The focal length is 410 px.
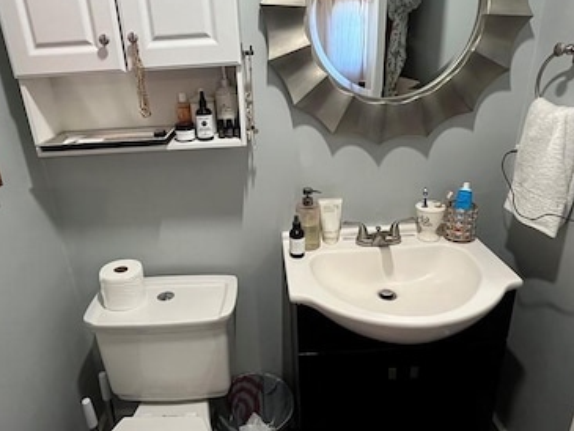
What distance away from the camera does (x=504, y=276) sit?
1223mm

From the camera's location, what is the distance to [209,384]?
4.63 feet

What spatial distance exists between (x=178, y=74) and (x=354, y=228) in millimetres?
789

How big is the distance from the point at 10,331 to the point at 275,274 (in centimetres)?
85

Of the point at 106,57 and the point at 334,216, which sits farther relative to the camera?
the point at 334,216

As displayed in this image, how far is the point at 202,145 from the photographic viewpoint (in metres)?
1.19

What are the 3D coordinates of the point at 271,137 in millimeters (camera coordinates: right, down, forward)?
(-57, -261, 1352)

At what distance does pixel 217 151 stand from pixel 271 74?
30 cm

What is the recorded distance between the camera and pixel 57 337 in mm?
1388

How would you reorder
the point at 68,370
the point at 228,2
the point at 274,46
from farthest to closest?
the point at 68,370
the point at 274,46
the point at 228,2

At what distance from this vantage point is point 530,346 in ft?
4.80

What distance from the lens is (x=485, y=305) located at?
1110mm

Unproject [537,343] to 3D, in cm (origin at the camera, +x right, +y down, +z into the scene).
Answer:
(81, 41, 143)

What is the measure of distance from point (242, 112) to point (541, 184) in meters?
0.85

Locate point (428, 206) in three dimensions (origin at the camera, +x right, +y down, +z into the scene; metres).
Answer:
(0.47, -0.04, 1.43)

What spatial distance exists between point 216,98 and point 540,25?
1009 millimetres

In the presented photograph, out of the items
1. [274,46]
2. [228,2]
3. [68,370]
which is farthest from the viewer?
[68,370]

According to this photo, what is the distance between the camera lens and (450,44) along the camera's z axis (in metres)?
1.30

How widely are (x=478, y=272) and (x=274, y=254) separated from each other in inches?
26.0

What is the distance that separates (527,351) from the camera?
4.87ft

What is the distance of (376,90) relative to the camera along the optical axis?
1325 mm

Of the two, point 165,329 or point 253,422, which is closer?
point 165,329

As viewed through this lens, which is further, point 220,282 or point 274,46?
point 220,282
